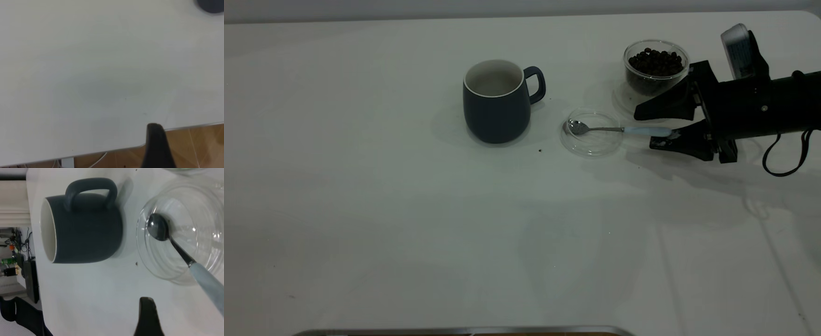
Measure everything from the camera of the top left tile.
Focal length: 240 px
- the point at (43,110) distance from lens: 491 millimetres
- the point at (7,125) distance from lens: 481 millimetres
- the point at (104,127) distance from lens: 475 millimetres
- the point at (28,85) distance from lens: 513 millimetres
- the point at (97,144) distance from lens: 464 millimetres
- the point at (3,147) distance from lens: 466 millimetres
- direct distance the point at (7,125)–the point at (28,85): 91 millimetres
